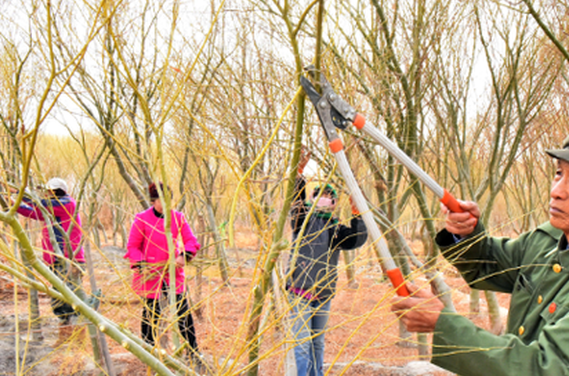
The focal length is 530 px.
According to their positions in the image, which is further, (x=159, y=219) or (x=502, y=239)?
(x=159, y=219)

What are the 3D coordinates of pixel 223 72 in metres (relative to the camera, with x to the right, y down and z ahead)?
(-0.73, -1.37, 6.59)

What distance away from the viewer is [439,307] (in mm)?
1632

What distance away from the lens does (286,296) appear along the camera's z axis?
149 cm

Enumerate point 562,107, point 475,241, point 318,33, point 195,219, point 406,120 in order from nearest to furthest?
point 318,33, point 475,241, point 406,120, point 562,107, point 195,219

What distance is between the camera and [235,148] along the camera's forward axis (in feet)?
21.5

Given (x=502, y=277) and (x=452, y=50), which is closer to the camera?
(x=502, y=277)

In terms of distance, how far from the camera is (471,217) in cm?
200

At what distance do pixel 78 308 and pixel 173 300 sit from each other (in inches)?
16.4

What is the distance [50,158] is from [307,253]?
15117mm

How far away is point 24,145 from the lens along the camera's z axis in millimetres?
1206

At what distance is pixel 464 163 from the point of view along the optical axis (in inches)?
198

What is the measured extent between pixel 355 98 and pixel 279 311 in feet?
6.80

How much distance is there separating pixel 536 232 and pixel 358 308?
0.76m

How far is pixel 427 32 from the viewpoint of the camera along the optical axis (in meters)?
3.90

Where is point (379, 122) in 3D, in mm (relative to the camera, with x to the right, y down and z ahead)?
(695, -476, 3911)

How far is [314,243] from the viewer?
4.03m

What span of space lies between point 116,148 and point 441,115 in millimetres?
3058

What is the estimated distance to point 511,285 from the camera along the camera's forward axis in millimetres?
2171

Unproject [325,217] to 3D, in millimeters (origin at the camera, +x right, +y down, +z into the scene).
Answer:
(282, 205, 3637)

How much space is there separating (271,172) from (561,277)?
2.79 meters

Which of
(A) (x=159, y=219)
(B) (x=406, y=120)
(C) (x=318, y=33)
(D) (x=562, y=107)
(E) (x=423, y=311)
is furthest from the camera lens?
(D) (x=562, y=107)

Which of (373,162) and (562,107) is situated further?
(562,107)
